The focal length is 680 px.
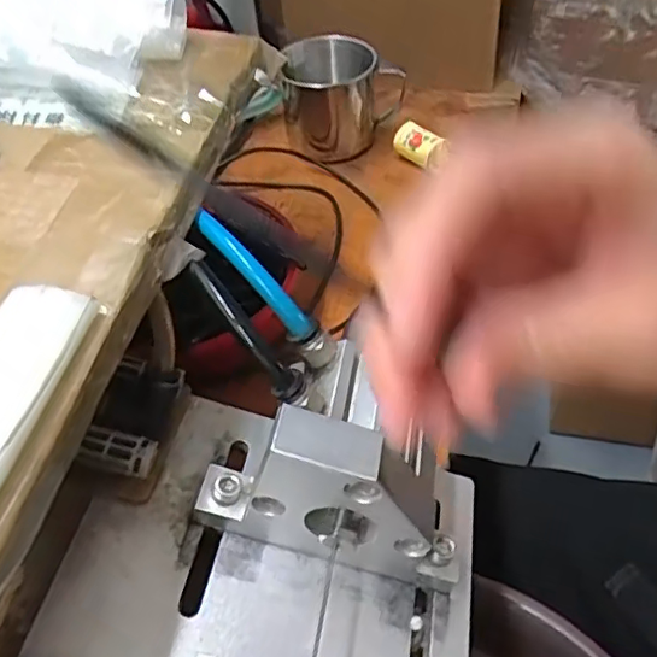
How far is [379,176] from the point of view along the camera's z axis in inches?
19.57

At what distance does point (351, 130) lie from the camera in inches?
20.24

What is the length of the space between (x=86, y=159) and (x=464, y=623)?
24.2 centimetres

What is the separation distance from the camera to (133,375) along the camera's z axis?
0.929ft

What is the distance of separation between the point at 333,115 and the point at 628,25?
1.087 meters

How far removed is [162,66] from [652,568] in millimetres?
412

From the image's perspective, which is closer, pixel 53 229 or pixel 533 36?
pixel 53 229

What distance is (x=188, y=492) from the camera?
0.278 meters

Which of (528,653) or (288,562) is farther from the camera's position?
(528,653)

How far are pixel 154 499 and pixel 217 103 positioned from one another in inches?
6.77

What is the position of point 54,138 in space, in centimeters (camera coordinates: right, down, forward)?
(-11.6, -8.1, 28.9)

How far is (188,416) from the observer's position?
30.3cm

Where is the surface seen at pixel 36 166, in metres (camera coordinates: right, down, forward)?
(-0.119, -0.066, 0.279)

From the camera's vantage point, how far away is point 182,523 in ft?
0.885

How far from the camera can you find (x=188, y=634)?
0.243 metres

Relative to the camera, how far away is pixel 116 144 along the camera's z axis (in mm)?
285

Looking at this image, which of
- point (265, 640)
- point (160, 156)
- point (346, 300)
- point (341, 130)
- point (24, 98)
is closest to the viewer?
point (265, 640)

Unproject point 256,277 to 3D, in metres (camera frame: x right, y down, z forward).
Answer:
(-0.027, -0.019, 0.258)

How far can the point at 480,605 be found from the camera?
47.8 cm

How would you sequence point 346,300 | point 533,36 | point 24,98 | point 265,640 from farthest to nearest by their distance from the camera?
point 533,36 → point 346,300 → point 24,98 → point 265,640

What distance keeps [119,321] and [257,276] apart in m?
0.056

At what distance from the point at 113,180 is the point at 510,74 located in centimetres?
134.2

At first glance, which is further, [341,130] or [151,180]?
[341,130]
